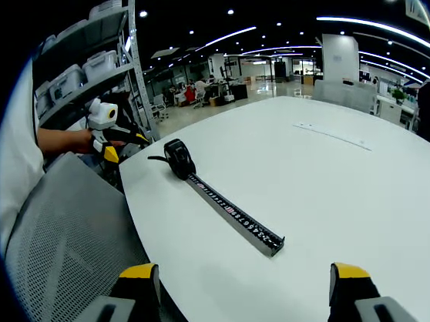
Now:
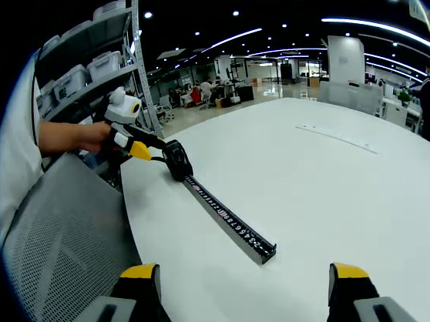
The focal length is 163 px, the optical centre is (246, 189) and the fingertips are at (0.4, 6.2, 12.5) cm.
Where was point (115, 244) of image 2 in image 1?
[118, 244]
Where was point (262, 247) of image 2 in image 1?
[270, 240]
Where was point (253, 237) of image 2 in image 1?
[262, 231]
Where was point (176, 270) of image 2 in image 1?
[179, 268]
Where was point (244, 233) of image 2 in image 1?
[252, 227]
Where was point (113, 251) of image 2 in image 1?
[119, 251]
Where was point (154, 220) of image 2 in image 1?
[159, 219]
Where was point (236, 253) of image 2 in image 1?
[244, 247]
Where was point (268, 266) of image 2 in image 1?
[277, 259]
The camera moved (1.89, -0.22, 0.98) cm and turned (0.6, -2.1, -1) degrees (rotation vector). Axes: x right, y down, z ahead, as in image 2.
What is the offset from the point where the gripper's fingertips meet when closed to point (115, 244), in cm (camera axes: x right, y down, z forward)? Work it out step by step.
Same point in image 1: (118, 244)
Lens distortion: too large to triangulate
Estimated depth ≈ 20.3 cm
Right of the camera ≈ -22.7 cm
Down from the camera ≈ 9.5 cm
Offset = (right, down, depth) - fingertips = (-22.7, 9.5, 20.3) - (0.4, 6.2, 12.5) = (-23.1, 3.3, 7.8) cm
Would closing now pinch that exact spot? no
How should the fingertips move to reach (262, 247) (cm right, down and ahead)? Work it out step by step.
Same point in image 1: (270, 240)
Lens distortion: too large to triangulate
Estimated depth ≈ 19.4 cm
Right of the camera ≈ 2.0 cm
Down from the camera ≈ 7.2 cm
Offset = (right, down, depth) - fingertips = (2.0, 7.2, 19.4) - (0.4, 6.2, 12.5) = (1.6, 1.0, 6.9) cm
Would closing now pinch that exact spot? no
